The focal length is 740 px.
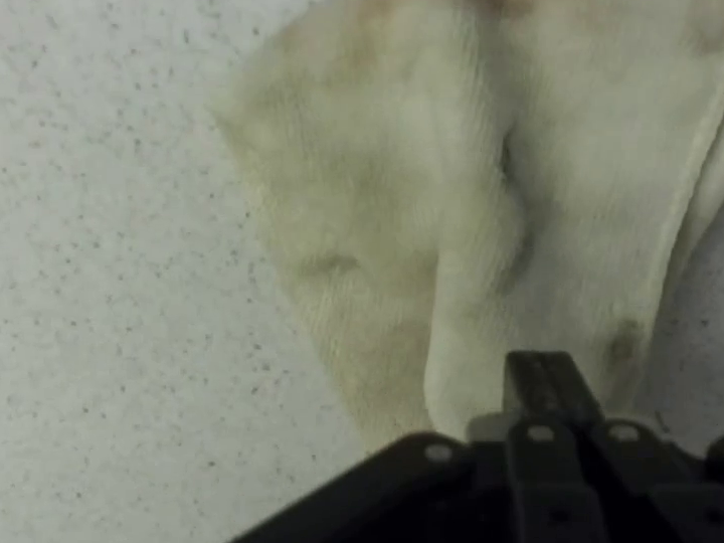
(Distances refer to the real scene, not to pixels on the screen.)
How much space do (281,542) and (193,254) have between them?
0.162m

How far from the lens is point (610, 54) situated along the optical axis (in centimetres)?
20.3

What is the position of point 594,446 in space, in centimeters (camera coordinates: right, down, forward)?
(3.9, 3.0, 12.2)

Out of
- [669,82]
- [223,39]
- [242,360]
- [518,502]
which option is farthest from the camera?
[242,360]

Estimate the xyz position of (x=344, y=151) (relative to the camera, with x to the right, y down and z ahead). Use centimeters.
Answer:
(-0.5, -3.6, 22.2)

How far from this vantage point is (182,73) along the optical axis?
0.751ft

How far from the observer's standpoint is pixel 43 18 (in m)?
0.229

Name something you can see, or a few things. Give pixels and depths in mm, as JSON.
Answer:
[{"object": "towel", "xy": [377, 173], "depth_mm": 222}]

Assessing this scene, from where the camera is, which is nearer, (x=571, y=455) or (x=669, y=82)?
(x=571, y=455)

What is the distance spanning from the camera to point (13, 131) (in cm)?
24.2

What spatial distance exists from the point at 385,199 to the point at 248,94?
51 mm

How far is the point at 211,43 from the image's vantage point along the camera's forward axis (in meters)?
0.225

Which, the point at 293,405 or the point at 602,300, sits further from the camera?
the point at 293,405

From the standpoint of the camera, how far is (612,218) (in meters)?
0.215

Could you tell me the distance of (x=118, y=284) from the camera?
0.255m

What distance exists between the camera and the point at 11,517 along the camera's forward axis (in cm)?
29.7

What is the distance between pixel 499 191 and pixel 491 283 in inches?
1.08

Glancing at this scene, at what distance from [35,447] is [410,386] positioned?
14.8 centimetres
